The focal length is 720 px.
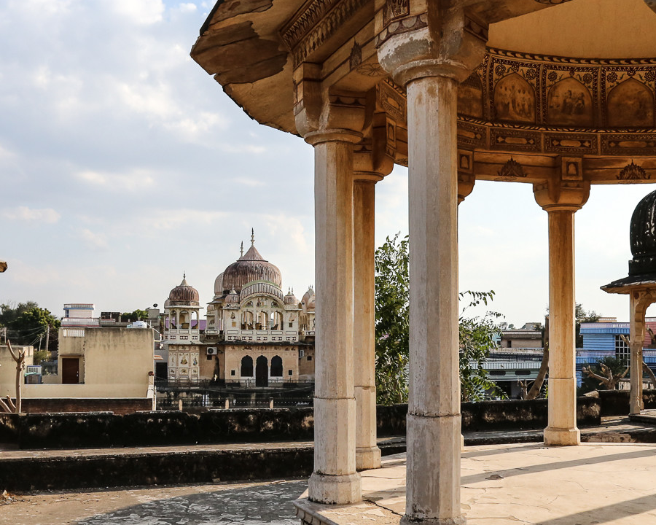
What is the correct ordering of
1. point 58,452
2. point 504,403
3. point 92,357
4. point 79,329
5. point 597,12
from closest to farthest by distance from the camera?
point 597,12
point 58,452
point 504,403
point 92,357
point 79,329

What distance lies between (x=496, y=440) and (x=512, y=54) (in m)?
6.76

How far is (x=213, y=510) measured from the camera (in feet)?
32.4

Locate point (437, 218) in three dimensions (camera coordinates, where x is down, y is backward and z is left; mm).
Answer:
(-291, -4901, -736)

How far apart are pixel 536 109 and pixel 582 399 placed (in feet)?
30.5

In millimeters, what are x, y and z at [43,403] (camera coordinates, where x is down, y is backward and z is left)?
(5358, -26894, 10809)

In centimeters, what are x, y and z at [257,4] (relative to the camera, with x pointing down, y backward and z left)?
(-216, -621, 59)

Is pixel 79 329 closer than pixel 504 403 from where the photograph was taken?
No

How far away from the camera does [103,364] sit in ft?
121

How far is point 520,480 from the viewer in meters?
7.19

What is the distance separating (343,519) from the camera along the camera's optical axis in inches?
221

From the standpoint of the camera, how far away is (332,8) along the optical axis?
6.21 meters

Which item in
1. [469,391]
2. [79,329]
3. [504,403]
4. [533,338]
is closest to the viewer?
[504,403]

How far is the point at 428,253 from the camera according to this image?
4907 millimetres

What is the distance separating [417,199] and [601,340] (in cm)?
6640

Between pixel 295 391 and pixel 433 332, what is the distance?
58170 mm

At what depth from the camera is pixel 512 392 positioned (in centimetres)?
5741

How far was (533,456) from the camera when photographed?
28.3ft

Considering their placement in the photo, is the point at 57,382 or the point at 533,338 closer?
the point at 57,382

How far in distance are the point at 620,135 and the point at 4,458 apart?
1038cm

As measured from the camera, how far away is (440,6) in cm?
520

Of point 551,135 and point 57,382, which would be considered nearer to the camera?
point 551,135

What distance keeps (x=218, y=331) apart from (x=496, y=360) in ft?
85.2
